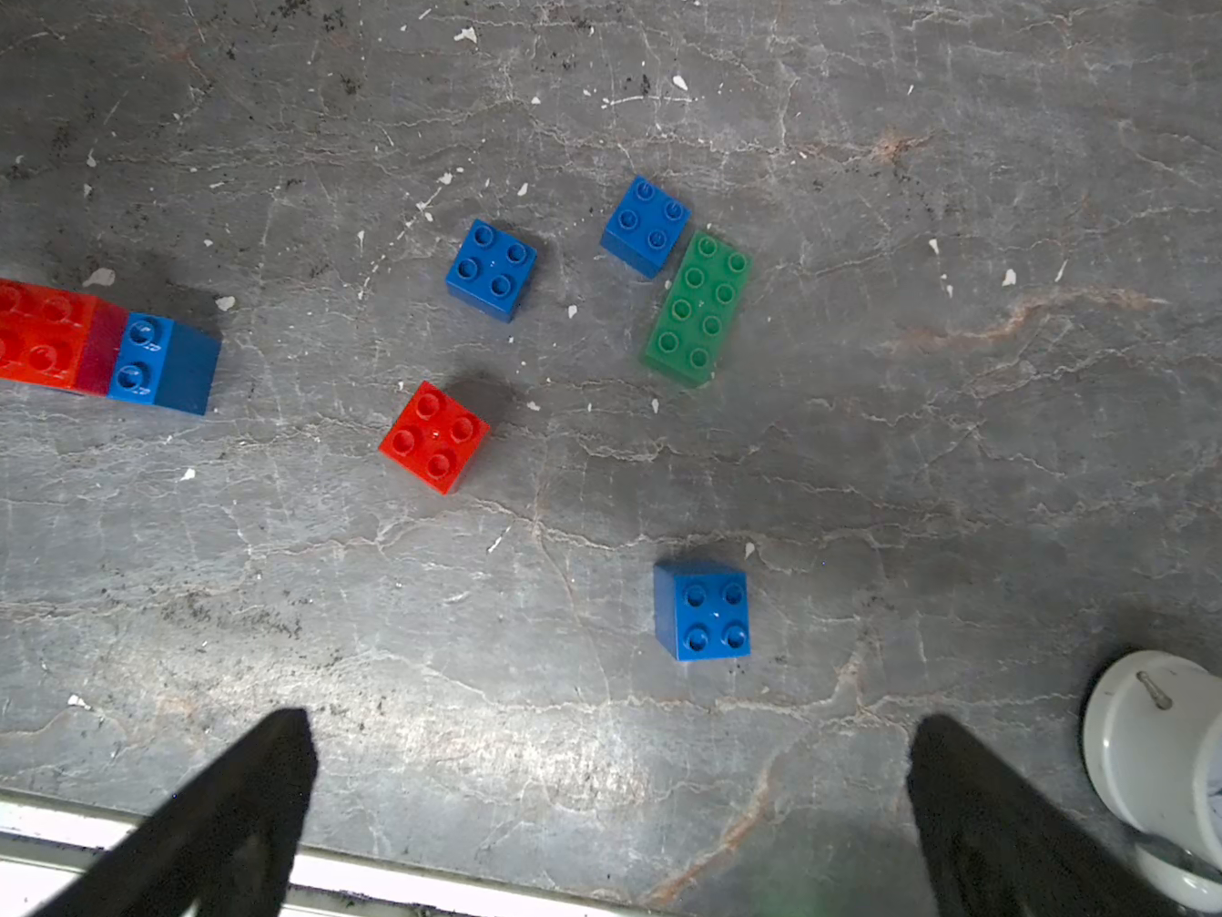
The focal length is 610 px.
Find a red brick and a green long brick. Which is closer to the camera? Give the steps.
Red brick: pixel (436, 437), depth ≈ 24.6 cm
Green long brick: pixel (697, 308), depth ≈ 28.9 cm
Compare the depths: 24.6 < 28.9
Closer to the camera: red brick
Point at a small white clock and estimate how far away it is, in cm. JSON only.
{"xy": [1215, 777], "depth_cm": 26.7}
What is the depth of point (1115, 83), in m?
0.370
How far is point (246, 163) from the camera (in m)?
0.286
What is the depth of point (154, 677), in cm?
25.3
